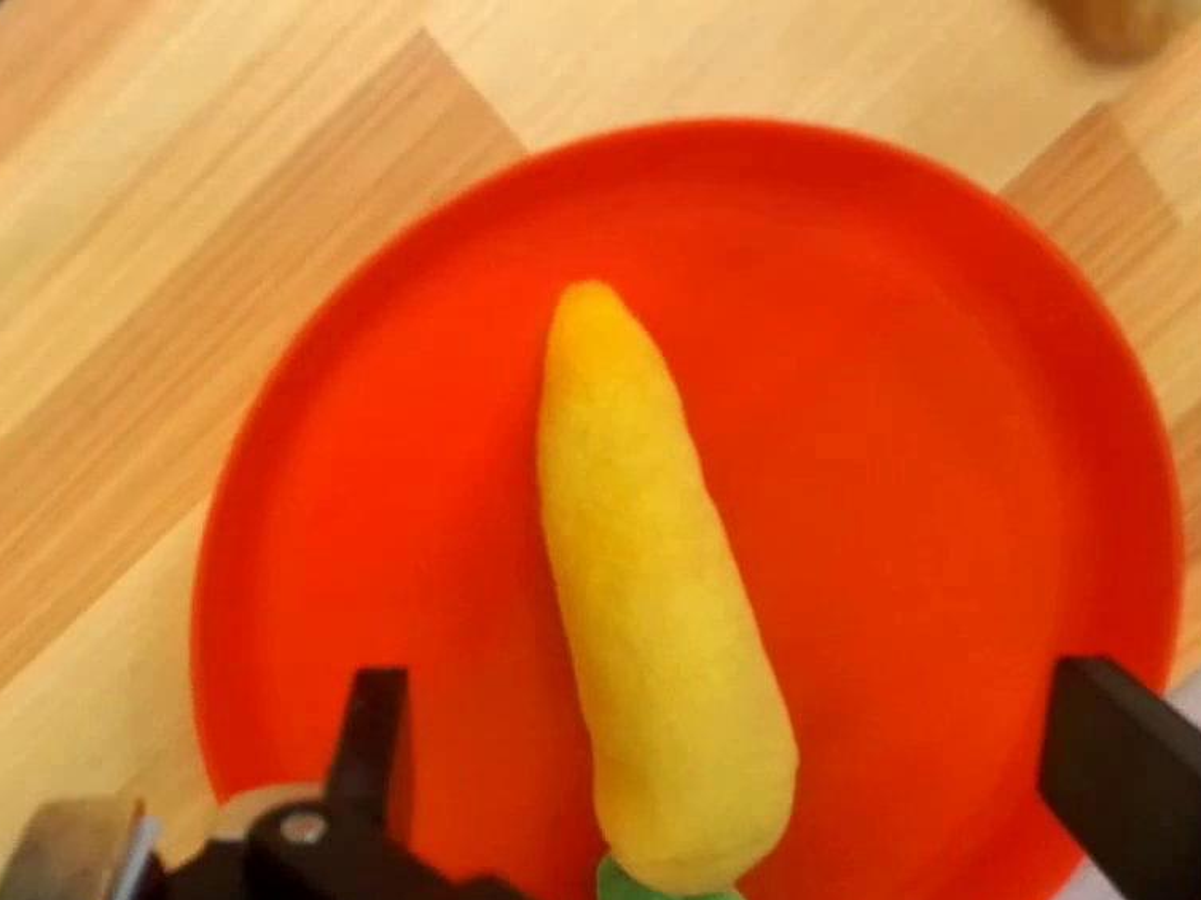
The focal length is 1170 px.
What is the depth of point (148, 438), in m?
0.213
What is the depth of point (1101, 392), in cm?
21.8
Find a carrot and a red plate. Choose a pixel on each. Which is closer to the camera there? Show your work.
Carrot: pixel (663, 590), depth ≈ 19.9 cm
Red plate: pixel (919, 445), depth ≈ 22.7 cm
Compare the depths: 19.9 < 22.7
Closer to the camera: carrot
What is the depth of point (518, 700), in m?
0.228
